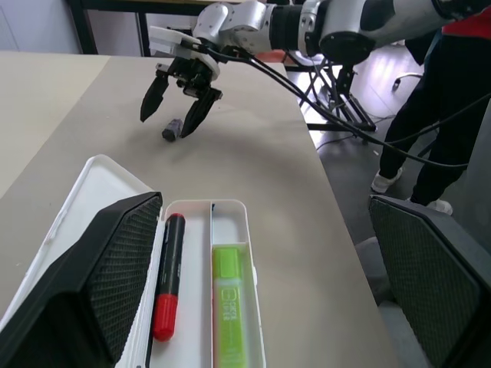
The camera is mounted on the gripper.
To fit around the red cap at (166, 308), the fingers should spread 0.016 m.
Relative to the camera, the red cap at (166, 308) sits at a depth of 0.232 m.
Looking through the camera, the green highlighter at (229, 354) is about 0.213 m away.
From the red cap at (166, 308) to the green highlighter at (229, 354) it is 0.059 m.
